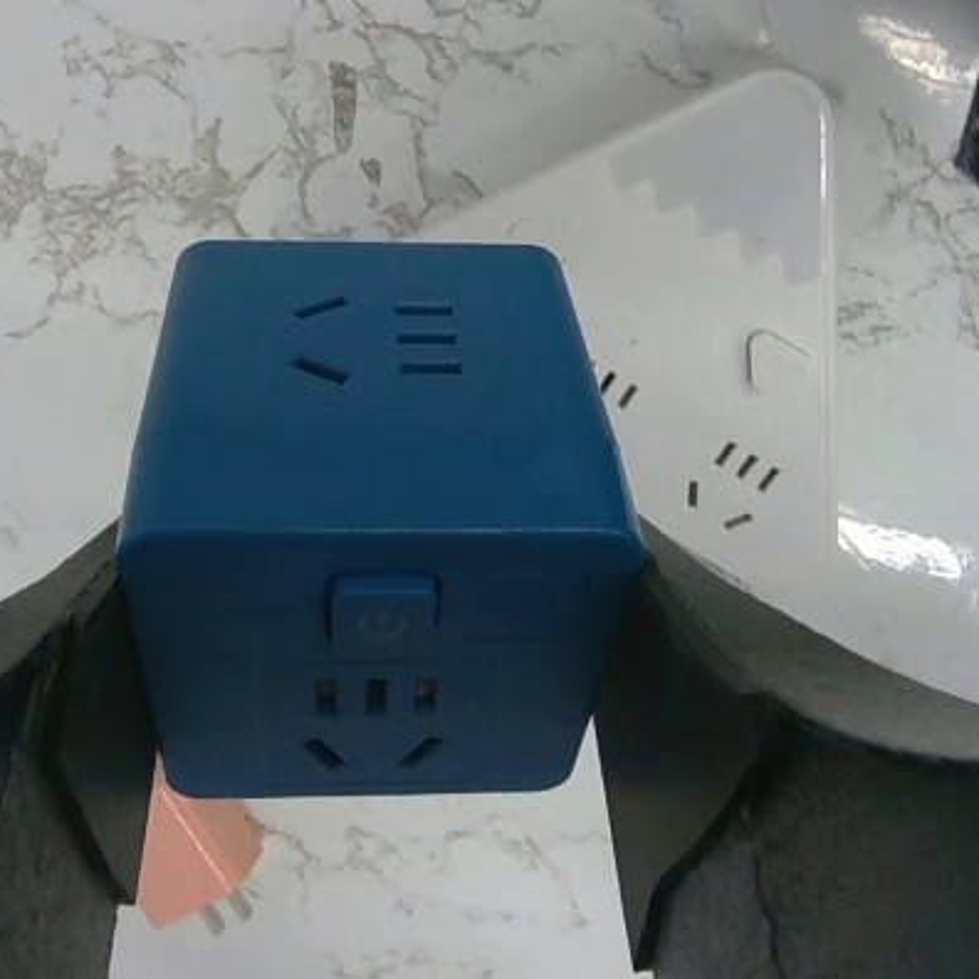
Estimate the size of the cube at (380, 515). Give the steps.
Physical size ≈ 7.9 cm
Edge pixels: (380, 243), (380, 794)
Apparent size = 794 - 243 = 551 px
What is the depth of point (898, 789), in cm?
5.2
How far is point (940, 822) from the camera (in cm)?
5.0
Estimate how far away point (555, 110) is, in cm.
27.9
